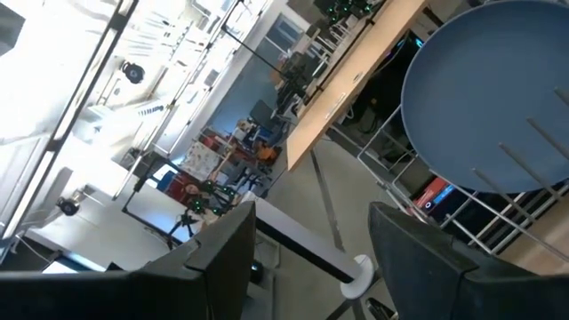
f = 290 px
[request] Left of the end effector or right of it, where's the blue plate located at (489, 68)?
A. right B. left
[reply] A. right
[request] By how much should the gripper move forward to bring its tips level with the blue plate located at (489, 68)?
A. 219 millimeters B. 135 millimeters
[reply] A. 219 millimeters
